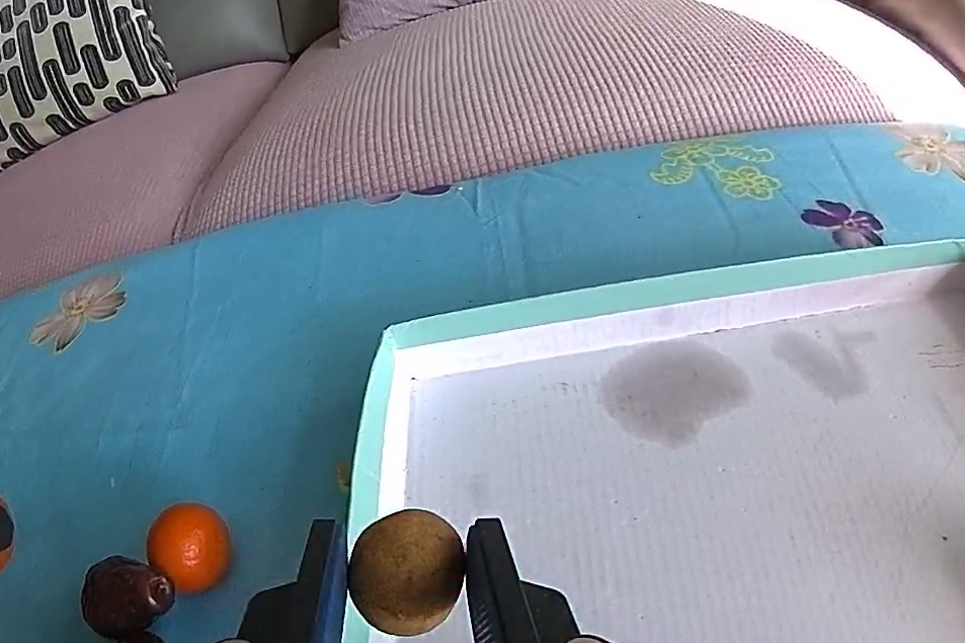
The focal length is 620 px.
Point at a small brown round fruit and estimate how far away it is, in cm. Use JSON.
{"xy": [404, 579], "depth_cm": 11.7}
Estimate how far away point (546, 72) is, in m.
0.448
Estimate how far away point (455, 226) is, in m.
0.344
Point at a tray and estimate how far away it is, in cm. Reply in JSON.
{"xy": [820, 470], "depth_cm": 18.5}
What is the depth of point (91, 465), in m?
0.302
